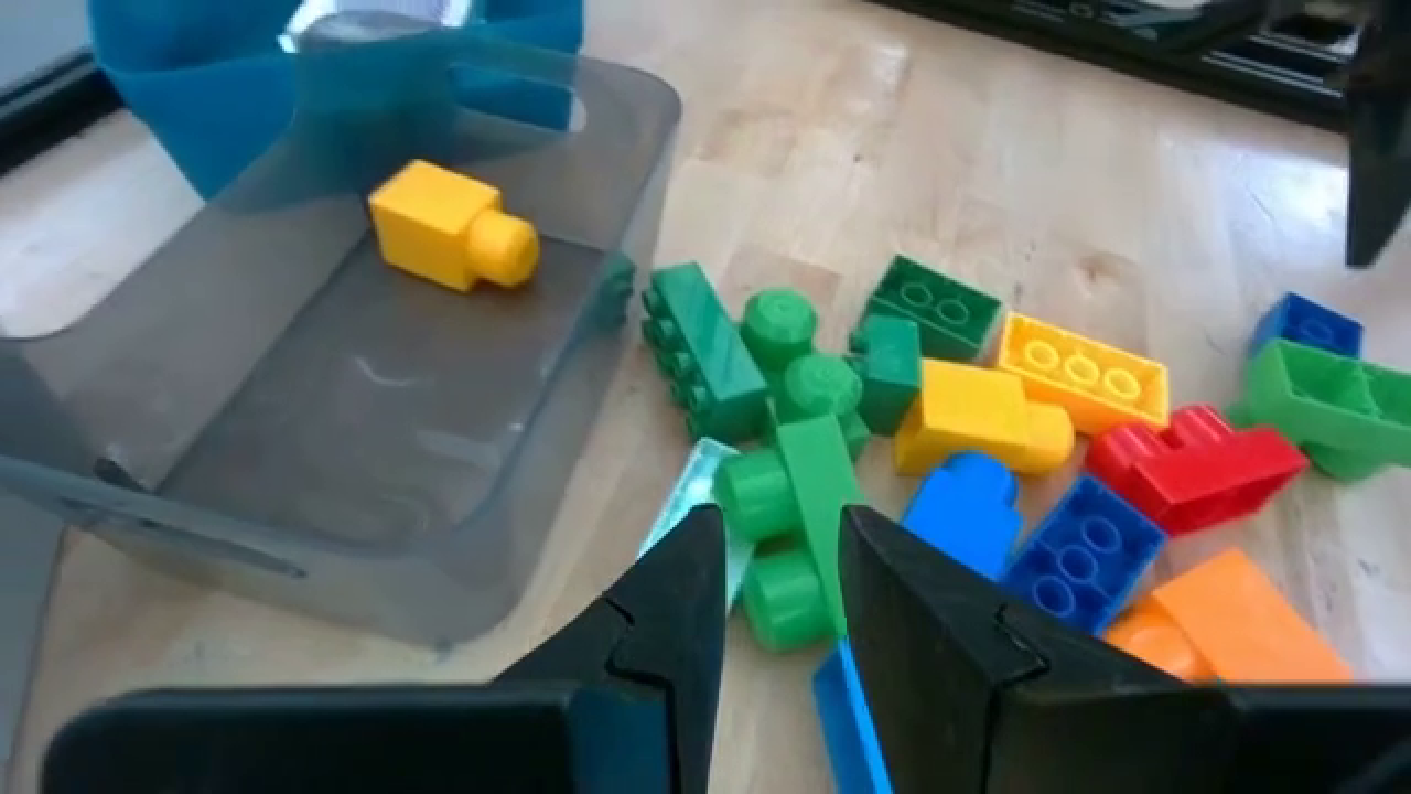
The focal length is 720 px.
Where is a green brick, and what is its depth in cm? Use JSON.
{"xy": [918, 296], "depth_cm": 29.2}
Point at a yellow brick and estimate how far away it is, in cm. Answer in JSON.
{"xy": [1085, 376], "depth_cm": 27.0}
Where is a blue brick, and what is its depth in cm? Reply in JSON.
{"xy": [1090, 550], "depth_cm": 22.5}
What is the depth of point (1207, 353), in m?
0.316
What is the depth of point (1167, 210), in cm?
37.9
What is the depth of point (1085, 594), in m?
0.217
